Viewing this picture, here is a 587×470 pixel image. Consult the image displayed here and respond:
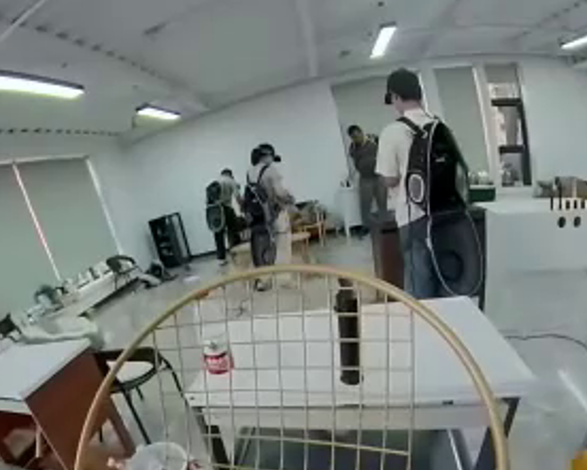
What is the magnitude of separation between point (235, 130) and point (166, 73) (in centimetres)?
175.2

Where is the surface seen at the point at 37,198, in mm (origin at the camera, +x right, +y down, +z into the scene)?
(-3258, -738, 3535)

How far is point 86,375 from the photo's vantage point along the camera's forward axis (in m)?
0.94

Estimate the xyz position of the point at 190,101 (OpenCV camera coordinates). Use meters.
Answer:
(-1.350, -1.998, 4.674)

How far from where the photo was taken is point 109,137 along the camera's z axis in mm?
5448

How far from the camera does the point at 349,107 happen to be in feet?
17.69

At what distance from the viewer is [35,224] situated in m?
3.39

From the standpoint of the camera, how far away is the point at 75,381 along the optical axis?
0.88m

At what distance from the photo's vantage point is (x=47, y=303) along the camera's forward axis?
3.14 meters

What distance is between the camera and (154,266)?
4.78 meters

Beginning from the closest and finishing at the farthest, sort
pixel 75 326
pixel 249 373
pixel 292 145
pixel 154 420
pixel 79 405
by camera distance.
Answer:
pixel 249 373
pixel 79 405
pixel 154 420
pixel 75 326
pixel 292 145

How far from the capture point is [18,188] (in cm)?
324.4

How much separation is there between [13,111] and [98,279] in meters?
2.56

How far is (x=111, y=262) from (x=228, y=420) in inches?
184.02

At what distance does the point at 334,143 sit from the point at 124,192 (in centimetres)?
366.1

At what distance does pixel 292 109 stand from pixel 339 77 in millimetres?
872

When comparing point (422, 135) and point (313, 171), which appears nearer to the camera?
point (422, 135)

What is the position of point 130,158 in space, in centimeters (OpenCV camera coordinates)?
(-279.8, -154.8, 557.0)

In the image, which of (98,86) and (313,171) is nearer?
(98,86)

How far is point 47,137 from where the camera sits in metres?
3.90

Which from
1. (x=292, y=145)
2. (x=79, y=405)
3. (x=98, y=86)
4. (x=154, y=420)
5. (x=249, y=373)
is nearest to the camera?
(x=249, y=373)

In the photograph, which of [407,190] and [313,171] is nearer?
[407,190]

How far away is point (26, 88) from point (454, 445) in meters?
3.19
